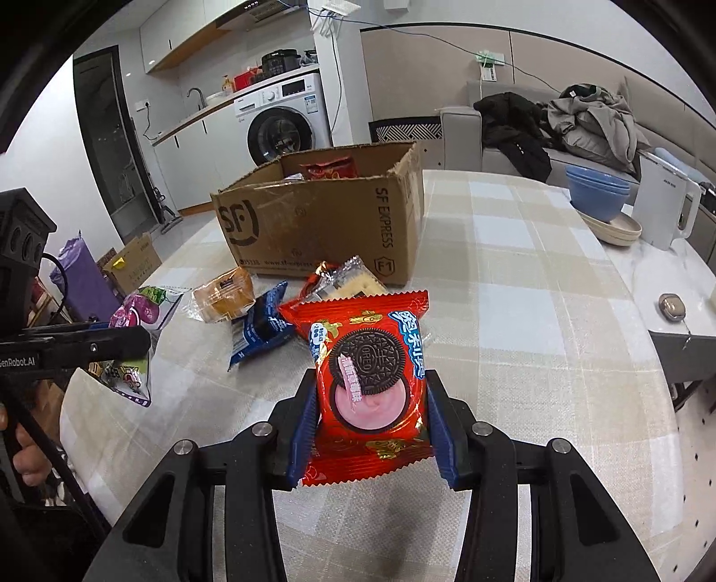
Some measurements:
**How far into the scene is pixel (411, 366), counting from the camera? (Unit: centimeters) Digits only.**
10.2

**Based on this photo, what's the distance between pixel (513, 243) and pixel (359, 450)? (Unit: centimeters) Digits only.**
28.6

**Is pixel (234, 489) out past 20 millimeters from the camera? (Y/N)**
Y

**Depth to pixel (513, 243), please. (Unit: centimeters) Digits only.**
28.4

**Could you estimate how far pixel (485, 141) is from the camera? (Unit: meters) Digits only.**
1.032

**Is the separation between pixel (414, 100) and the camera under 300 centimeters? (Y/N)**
Y

